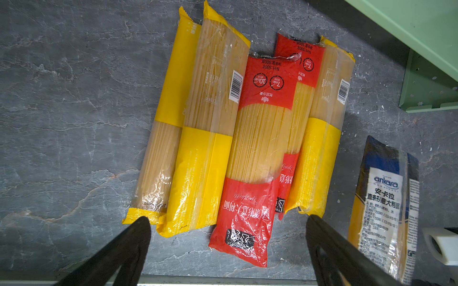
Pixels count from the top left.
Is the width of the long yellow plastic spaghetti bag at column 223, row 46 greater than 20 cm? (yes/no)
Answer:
no
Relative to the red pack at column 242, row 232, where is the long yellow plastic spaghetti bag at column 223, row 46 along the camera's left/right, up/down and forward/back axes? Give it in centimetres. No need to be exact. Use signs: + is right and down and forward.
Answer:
-3, -24, -2
